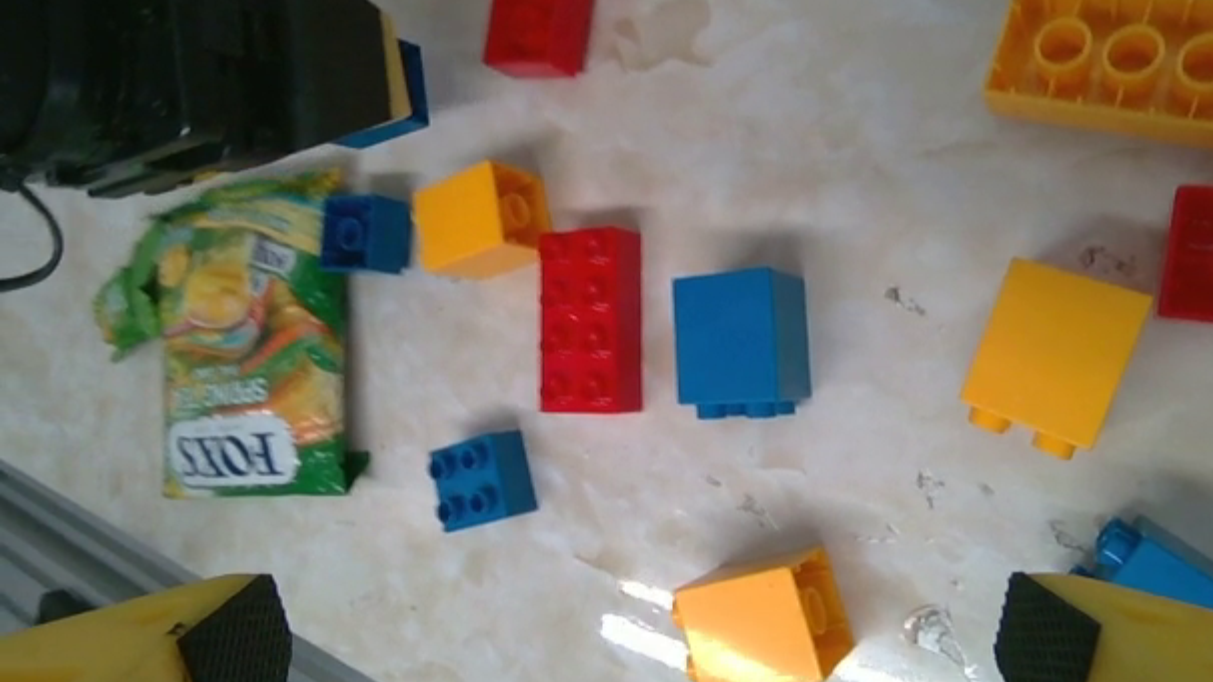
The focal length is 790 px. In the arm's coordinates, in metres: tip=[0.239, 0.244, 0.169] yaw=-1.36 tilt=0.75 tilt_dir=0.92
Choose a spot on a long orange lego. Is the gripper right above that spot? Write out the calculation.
Long orange lego: pixel (1131, 65)
Going straight down, the gripper lands at: (924, 481)
Gap right in the picture ≈ 0.058 m
Gap up in the picture ≈ 0.108 m
Picture right, in the arm's axes = (cos(yaw), sin(yaw)) = (cos(-1.36), sin(-1.36)) = (0.209, -0.978)
Picture up, in the arm's axes = (-sin(yaw), cos(yaw)) = (0.978, 0.209)
Move = gap right × picture right + gap up × picture up = 0.058 × (0.209, -0.978) + 0.108 × (0.978, 0.209) = (0.118, -0.034) m
Goal = tip + move = (0.239, 0.244) + (0.118, -0.034) = (0.357, 0.210) m
Distance to move = √(0.118² + (-0.034)²) = 0.123 m
Lined up (within 0.02 m)? 0.123 ≥ 0.02, so no
